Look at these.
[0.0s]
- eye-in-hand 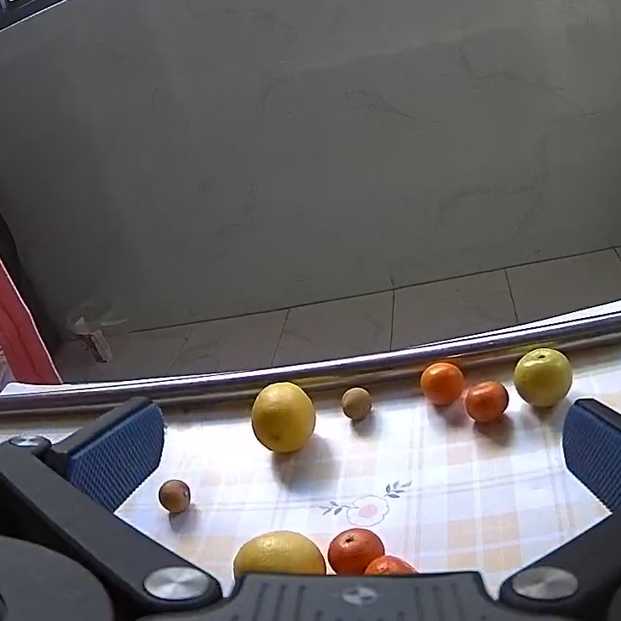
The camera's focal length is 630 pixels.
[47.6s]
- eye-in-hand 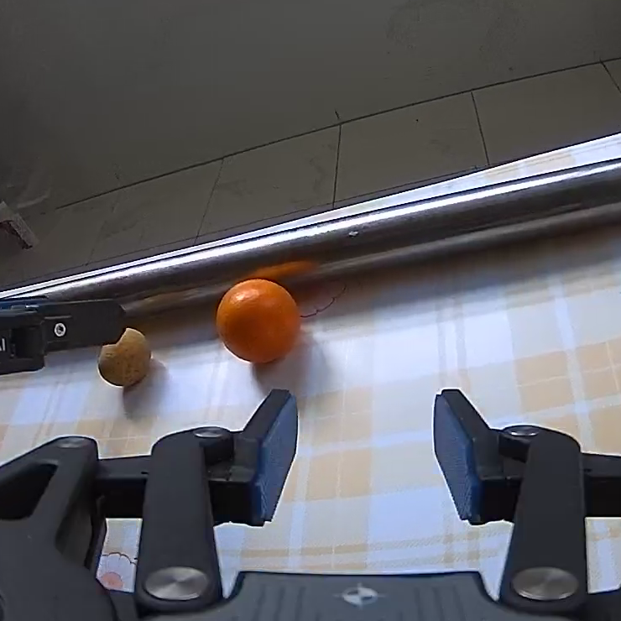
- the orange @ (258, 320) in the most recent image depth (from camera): 26 cm.
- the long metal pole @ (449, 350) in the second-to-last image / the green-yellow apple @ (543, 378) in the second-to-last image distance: 10 cm.
